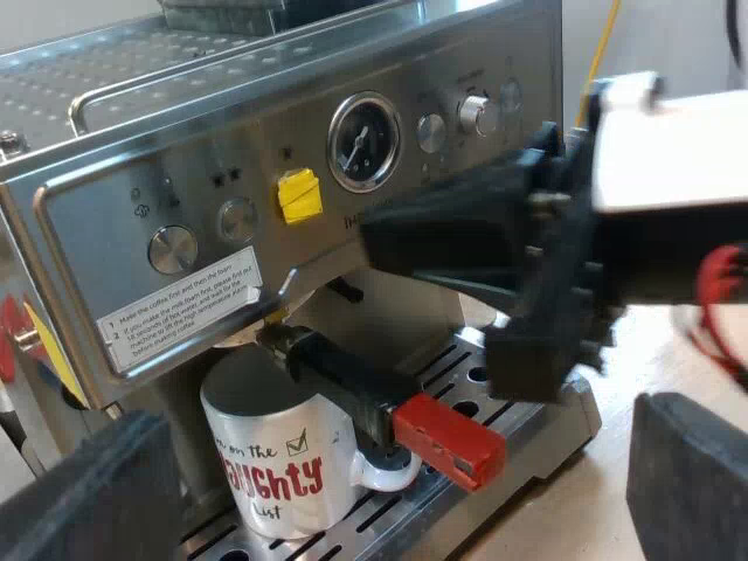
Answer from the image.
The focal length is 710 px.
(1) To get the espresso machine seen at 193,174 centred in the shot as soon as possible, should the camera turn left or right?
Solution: Left.
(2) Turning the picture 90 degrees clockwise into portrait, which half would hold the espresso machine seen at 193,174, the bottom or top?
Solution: Top.
